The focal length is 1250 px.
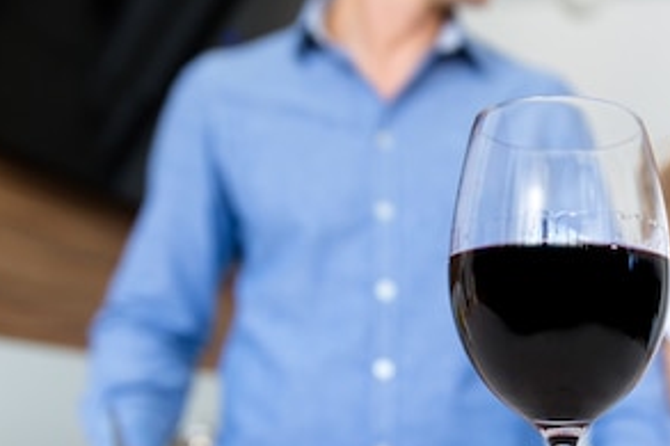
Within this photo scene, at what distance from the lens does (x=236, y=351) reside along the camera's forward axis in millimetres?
1668

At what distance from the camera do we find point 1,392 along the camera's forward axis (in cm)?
223

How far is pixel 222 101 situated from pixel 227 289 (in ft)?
5.36

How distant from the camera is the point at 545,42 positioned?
5.31 meters

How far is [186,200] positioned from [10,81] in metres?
0.54

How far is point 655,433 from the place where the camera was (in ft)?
4.30

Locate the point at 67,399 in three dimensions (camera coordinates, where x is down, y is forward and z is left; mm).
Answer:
(334, 2432, 502)

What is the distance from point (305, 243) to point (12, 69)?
0.68m

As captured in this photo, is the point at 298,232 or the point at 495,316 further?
the point at 298,232

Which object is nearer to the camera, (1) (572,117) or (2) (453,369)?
(1) (572,117)

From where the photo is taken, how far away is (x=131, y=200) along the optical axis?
2.51 meters

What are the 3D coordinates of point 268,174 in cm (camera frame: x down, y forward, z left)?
(-6, 165, 8)

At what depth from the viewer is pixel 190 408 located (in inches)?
123

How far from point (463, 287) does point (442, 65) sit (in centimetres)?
122

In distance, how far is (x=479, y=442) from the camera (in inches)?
62.0

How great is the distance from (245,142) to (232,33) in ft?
3.31

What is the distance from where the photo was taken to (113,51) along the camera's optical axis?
2.27m

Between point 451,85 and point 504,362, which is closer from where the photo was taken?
point 504,362

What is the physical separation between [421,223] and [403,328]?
14cm

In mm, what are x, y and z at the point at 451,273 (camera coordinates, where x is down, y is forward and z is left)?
(24, 596, -56)

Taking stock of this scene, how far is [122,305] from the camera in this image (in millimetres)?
1561
